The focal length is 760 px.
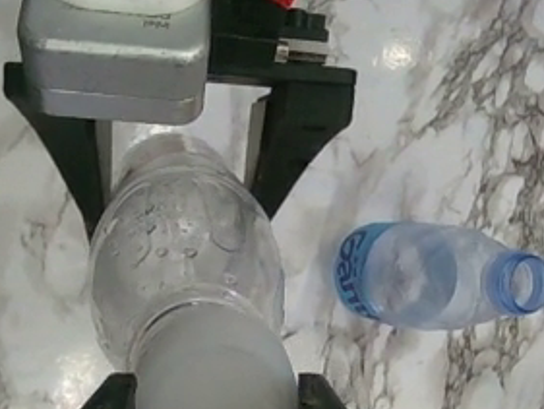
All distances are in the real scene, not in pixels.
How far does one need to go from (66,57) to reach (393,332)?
399 millimetres

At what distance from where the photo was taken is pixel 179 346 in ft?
0.450

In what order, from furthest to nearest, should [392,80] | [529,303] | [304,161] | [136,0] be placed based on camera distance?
1. [392,80]
2. [529,303]
3. [304,161]
4. [136,0]

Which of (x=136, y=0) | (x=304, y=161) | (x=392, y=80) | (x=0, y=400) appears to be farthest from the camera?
(x=392, y=80)

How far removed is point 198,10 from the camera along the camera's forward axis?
17.3 centimetres

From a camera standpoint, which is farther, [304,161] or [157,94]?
[304,161]

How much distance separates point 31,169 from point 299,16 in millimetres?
258

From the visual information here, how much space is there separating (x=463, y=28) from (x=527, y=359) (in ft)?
0.797

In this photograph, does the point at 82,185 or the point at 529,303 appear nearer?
the point at 82,185

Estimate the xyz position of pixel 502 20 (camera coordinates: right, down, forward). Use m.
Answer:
(0.161, -0.127, 0.551)

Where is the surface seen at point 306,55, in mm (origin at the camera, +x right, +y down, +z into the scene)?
(10, -44, 233)

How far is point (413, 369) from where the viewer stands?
52.8 cm

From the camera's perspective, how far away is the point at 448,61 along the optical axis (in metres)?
0.537

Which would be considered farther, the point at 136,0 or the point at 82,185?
the point at 82,185

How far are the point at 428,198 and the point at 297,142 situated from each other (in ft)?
0.976

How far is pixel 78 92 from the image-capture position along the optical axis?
0.174 metres

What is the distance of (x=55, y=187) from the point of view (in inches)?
17.66

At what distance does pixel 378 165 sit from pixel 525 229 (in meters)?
0.128

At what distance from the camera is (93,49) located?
0.544 ft

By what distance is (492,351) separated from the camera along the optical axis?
1.807 ft

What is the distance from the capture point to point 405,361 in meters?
0.527

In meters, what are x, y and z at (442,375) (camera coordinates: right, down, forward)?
(0.122, 0.122, 0.536)

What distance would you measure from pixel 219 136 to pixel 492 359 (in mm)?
258
